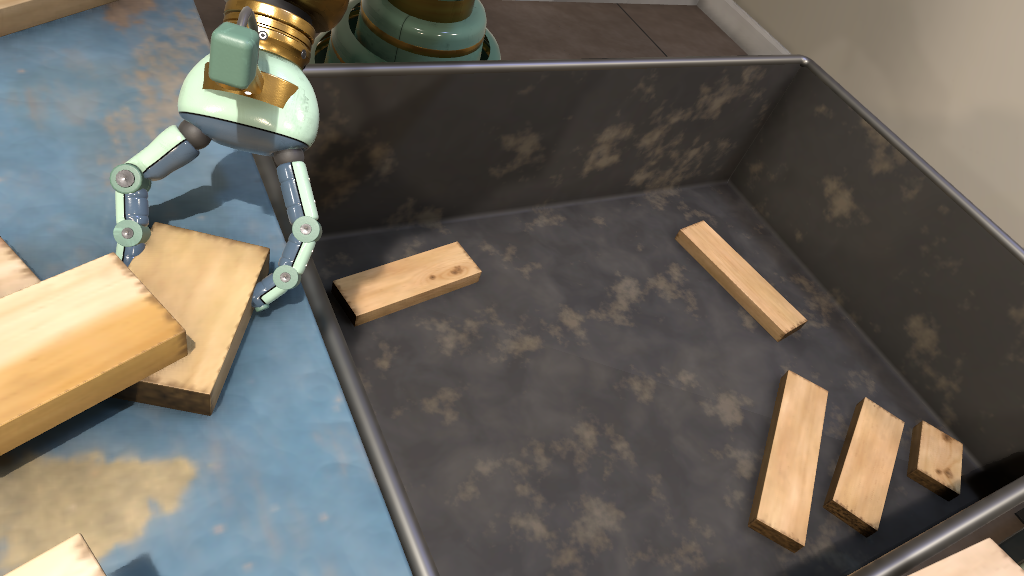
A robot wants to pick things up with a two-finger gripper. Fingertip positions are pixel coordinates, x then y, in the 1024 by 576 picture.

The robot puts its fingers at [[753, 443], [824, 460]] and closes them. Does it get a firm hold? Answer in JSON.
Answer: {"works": true}

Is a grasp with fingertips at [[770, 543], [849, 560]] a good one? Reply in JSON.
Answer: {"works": false, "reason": "finger_hits_object"}

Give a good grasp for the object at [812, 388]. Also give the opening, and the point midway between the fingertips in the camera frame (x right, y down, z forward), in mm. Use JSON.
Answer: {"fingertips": [[755, 437], [819, 472]], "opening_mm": 67, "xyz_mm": [262, 159, 681]}

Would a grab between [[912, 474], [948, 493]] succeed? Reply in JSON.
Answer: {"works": false, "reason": "too_narrow"}

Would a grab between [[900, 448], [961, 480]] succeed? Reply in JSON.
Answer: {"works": true}

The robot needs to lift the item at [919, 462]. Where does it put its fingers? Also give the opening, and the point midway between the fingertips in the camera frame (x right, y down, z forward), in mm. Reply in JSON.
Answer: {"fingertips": [[899, 443], [963, 482]], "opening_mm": 69, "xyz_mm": [425, 177, 726]}

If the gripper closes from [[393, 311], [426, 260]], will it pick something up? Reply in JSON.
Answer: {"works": false, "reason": "too_narrow"}

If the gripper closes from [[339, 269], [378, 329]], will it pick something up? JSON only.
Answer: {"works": false, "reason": "off_balance"}

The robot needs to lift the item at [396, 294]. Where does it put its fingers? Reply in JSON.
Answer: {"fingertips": [[403, 254], [415, 317]]}

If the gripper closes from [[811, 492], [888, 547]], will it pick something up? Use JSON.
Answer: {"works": false, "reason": "off_balance"}

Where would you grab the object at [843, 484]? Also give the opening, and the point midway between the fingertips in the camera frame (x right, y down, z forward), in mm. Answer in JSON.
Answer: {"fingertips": [[831, 443], [893, 485]], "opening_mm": 67, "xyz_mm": [342, 172, 698]}

